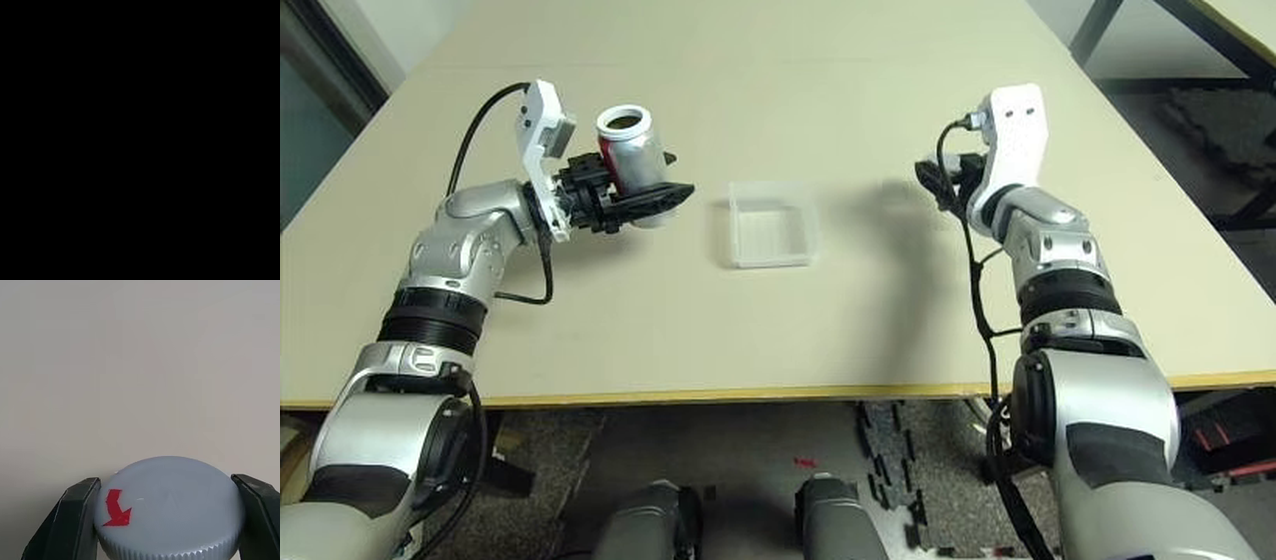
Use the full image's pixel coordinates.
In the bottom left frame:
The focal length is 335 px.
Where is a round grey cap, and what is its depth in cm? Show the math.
Pixel: (169, 512)
Edge pixels: (94, 517), (244, 517)
Size in pixels = 244 - 94 = 150 px
True size ≈ 4.7 cm
Distance = focal length · true size / size in pixels = 335 · 4.7 / 150 = 10.5 cm
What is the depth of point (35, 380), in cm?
22.7
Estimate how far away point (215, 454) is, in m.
0.198
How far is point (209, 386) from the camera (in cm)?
22.6
